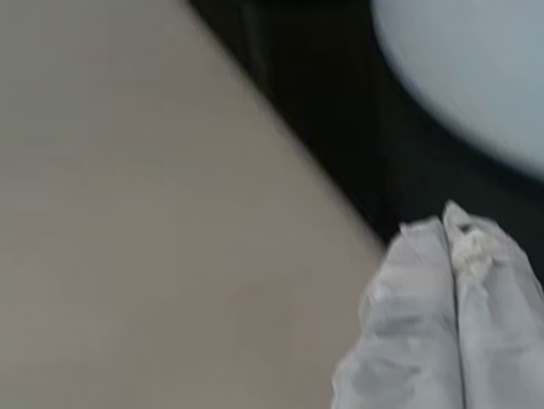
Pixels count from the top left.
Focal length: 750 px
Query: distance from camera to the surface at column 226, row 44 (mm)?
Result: Depth: 448 mm.
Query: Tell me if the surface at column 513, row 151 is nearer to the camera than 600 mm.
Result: yep
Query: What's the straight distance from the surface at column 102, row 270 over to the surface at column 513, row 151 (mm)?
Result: Somewhere around 194 mm.
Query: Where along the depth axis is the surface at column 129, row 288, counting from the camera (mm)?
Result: That's 342 mm.
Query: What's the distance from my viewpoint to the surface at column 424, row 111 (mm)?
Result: The depth is 382 mm.
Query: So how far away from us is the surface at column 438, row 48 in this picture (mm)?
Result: 339 mm.
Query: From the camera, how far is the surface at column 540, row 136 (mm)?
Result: Roughly 315 mm.
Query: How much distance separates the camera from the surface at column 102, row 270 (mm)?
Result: The surface at column 102, row 270 sits about 351 mm away.
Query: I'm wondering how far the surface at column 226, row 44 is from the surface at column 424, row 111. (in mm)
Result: 129 mm or so.
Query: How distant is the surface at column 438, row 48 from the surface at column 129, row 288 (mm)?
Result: Roughly 175 mm.
